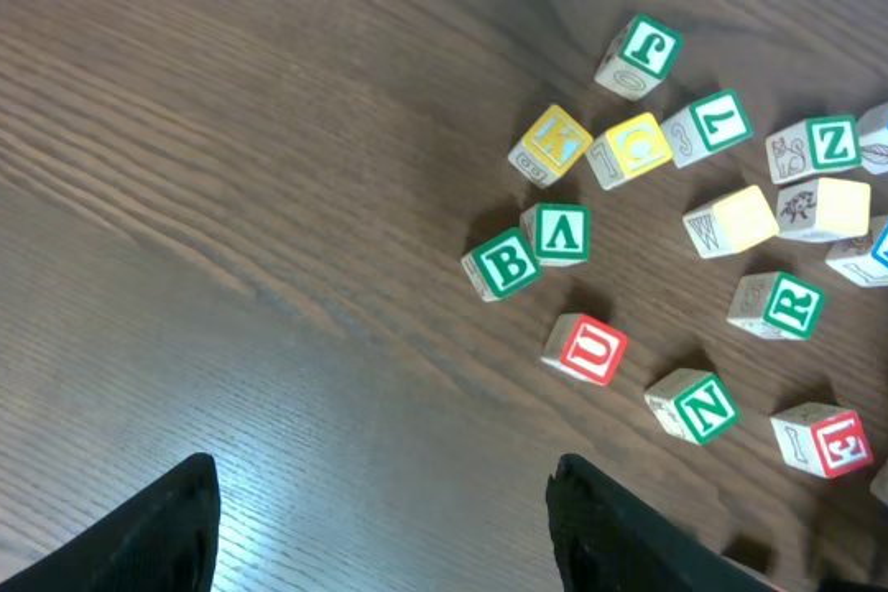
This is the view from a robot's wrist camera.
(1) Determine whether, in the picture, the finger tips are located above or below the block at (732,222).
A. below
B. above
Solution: A.
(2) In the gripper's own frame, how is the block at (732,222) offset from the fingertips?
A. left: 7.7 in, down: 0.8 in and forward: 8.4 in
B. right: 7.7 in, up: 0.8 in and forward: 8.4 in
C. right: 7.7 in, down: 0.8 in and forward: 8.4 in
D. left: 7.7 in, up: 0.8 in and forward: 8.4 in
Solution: C.
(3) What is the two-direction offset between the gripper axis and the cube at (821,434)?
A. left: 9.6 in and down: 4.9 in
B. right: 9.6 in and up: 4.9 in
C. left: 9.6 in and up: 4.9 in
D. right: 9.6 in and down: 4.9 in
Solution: D.
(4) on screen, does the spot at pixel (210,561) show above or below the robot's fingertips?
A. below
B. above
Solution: A.
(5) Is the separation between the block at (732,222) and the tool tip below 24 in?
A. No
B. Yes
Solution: B.
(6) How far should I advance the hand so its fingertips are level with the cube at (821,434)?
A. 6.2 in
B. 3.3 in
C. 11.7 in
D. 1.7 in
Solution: A.
